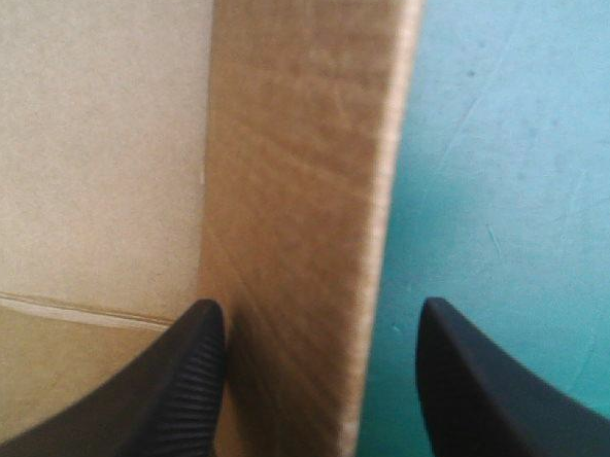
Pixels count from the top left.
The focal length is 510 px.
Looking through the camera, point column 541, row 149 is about 16 cm away.
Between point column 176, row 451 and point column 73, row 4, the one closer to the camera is point column 176, row 451.
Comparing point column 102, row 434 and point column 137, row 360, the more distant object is point column 137, row 360.
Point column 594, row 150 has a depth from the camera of 16 cm.
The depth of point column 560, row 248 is 17 cm.
